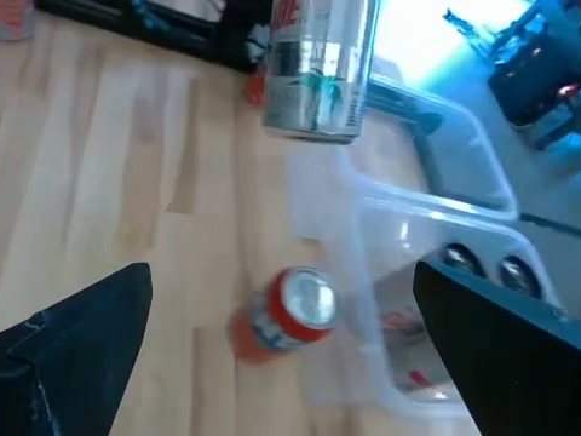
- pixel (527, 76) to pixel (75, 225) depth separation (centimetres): 308.2
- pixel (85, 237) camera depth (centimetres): 37.9
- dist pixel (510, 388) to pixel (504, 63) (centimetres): 425.4
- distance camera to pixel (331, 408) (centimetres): 41.8
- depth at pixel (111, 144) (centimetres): 44.6
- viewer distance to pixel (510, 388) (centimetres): 7.9
